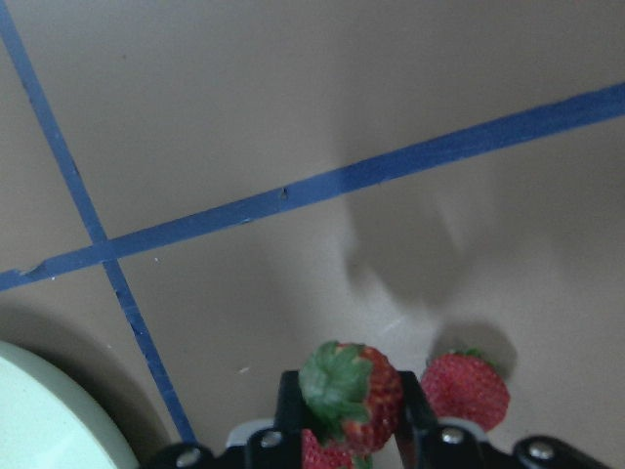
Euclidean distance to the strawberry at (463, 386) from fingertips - 1.6 in
